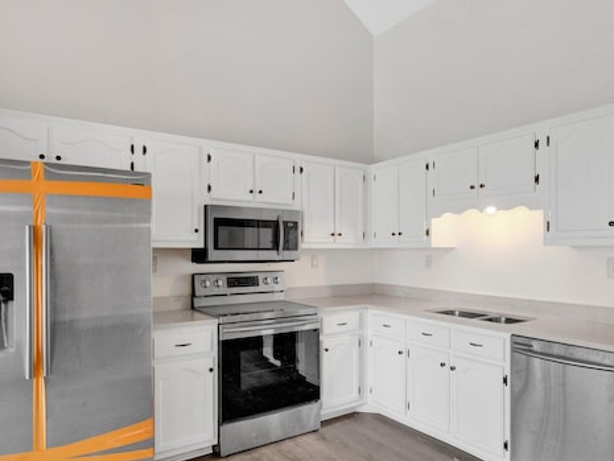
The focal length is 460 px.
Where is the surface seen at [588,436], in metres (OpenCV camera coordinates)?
(1.49, 1.10, 2.28)

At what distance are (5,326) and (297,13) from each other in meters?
3.58

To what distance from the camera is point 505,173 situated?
3042mm

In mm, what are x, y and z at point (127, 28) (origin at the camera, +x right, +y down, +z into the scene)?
(-1346, -1527, 3623)

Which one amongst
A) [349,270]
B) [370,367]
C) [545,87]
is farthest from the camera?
[349,270]

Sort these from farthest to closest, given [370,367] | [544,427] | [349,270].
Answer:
[349,270], [370,367], [544,427]

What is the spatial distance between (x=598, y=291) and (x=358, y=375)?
1.97 m

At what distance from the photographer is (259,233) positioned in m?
3.68

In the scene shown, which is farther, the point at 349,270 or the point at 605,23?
the point at 349,270

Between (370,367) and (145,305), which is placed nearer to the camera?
(145,305)

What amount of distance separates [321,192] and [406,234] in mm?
834

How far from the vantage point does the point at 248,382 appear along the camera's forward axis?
3.28 m

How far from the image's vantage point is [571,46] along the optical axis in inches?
121

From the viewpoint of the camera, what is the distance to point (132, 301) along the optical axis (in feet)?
8.91

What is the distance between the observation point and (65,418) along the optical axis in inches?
98.8

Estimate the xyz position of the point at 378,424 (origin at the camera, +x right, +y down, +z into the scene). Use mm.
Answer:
(578, 1563, 3607)

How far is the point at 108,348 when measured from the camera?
8.67 ft

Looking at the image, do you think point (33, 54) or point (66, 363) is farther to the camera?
point (33, 54)

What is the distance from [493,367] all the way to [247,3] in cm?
364

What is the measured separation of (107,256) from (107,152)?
2.76 ft

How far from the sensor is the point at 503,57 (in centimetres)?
356

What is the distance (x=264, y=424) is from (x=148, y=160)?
2.03m

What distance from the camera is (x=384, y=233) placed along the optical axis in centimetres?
417
